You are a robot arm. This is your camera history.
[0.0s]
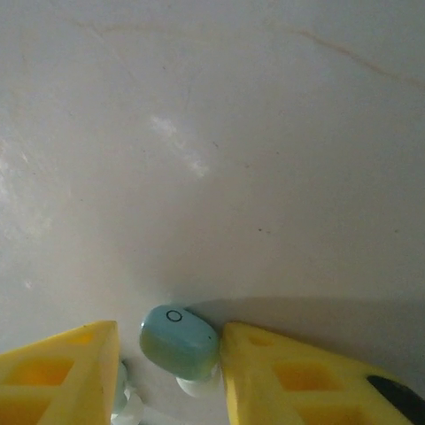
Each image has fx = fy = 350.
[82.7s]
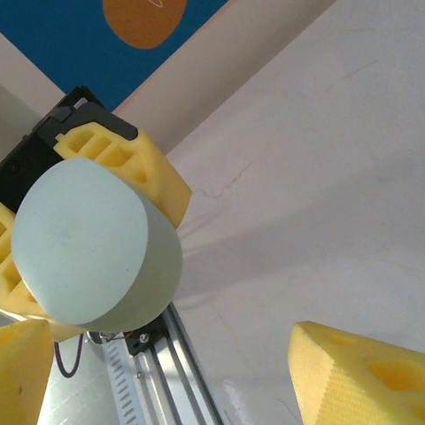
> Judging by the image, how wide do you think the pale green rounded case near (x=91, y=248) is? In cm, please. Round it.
Approx. 5 centimetres
